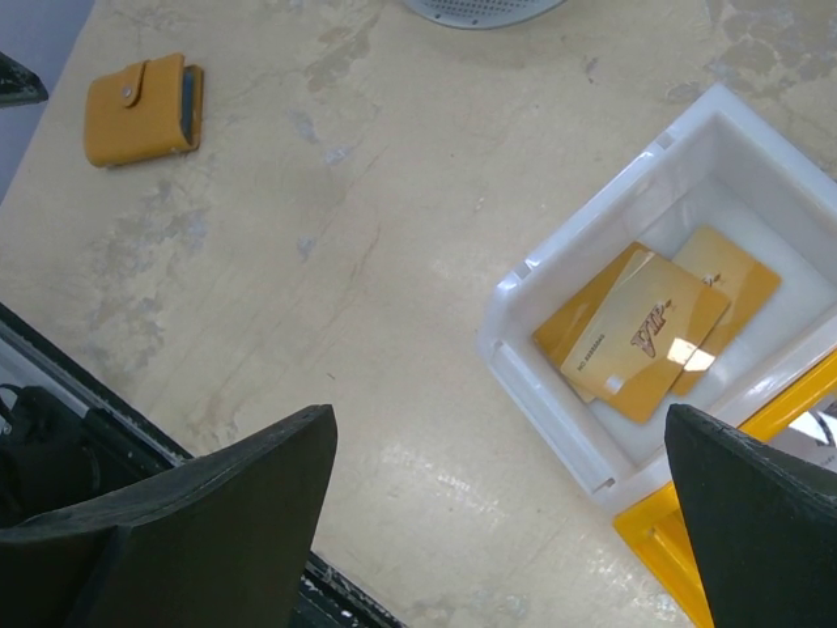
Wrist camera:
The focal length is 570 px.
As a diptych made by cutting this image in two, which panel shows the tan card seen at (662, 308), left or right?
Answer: Right
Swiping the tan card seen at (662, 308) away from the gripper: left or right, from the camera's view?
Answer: Right
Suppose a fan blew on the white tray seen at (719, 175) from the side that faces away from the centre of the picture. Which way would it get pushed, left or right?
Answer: Left
